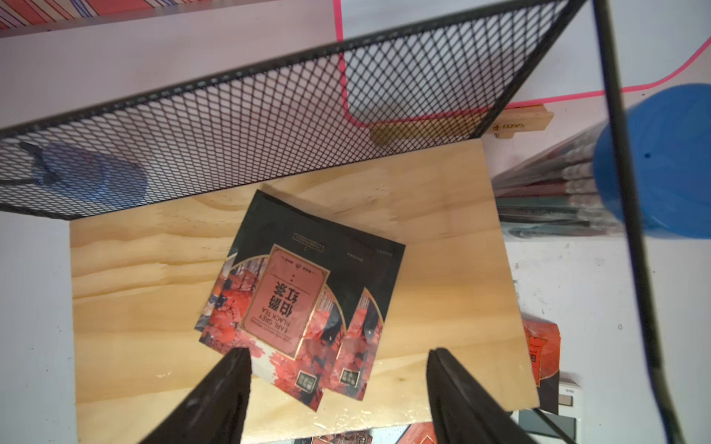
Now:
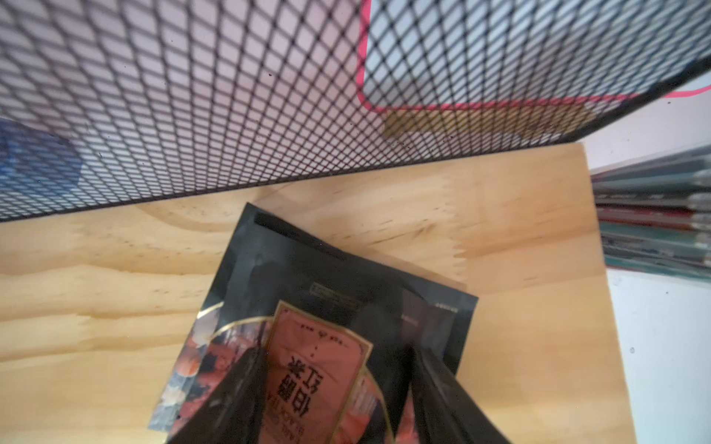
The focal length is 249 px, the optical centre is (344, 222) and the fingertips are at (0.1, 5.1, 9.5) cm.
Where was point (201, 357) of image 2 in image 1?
[223, 282]
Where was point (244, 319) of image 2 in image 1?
[250, 258]
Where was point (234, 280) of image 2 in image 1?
[248, 237]
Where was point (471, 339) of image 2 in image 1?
[402, 273]
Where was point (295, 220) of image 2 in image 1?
[287, 200]
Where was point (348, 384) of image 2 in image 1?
[315, 295]
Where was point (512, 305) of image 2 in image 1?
[431, 251]
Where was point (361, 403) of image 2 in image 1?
[324, 304]
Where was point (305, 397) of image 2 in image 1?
[288, 306]
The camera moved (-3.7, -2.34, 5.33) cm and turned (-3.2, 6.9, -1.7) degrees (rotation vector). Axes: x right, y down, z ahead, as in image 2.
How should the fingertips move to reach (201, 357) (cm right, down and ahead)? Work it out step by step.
Match in image 1: (223, 282)
Lens distortion: small
With the camera's turn undone = (223, 282) rotated by (3.2, -6.9, 1.7) degrees = (184, 267)
Disparity in y = 267 − 357 = -90 px
Pixels from centre = 267 − 222 = 45 px
Depth = (focal length × move down − pixels from centre × move ahead) / disparity = (249 × (-2.34) − 45 × 5.33) / (-90) = (-582.66 − 239.85) / (-90) = -822.51 / (-90) = 9.1 cm
Right of the camera ≈ -5.3 cm
Down from the camera ≈ 4.6 cm
Offset = (right, down, depth) − fingertips = (-5.3, 4.6, 9.1) − (0.1, 5.1, 9.5) = (-5.4, -0.5, -0.4) cm
Would the fingertips close on that exact spot? no
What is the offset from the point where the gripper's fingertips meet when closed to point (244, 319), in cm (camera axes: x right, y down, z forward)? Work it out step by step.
Match in image 1: (250, 258)
Lens distortion: small
With the camera's turn undone = (250, 258) rotated by (3.2, -6.9, 1.7) degrees = (214, 242)
Disparity in y = 242 − 319 = -77 px
Pixels from centre = 242 − 222 = 20 px
Depth = (focal length × move down − pixels from centre × move ahead) / disparity = (249 × (-2.34) − 20 × 5.33) / (-77) = (-582.66 − 106.6) / (-77) = -689.26 / (-77) = 9.0 cm
Right of the camera ≈ -3.6 cm
Down from the camera ≈ 3.3 cm
Offset = (right, down, depth) − fingertips = (-3.6, 3.3, 9.0) − (0.1, 5.1, 9.5) = (-3.7, -1.8, -0.5) cm
Would the fingertips close on that exact spot? no
